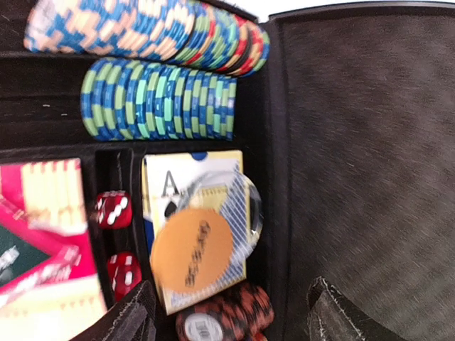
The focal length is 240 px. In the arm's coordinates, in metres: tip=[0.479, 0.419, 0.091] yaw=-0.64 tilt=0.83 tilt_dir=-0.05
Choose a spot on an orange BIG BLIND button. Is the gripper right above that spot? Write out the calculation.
Orange BIG BLIND button: pixel (192, 250)
Going straight down, the gripper lands at: (185, 267)
Gap right in the image ≈ 0.004 m
Gap up in the image ≈ 0.010 m
Image right, in the arm's axes = (cos(yaw), sin(yaw)) = (cos(-0.64), sin(-0.64)) = (0.802, -0.597)
Image up, in the arm's axes = (-sin(yaw), cos(yaw)) = (0.597, 0.802)
Move = gap right * image right + gap up * image up = 0.004 * (0.802, -0.597) + 0.010 * (0.597, 0.802) = (0.009, 0.006) m
Target = tip + move = (0.479, 0.419) + (0.009, 0.006) = (0.488, 0.425) m
Length of the move = sqrt(0.009^2 + 0.006^2) = 0.011 m
Lined up (within 0.02 m)? 0.011 < 0.02, so yes
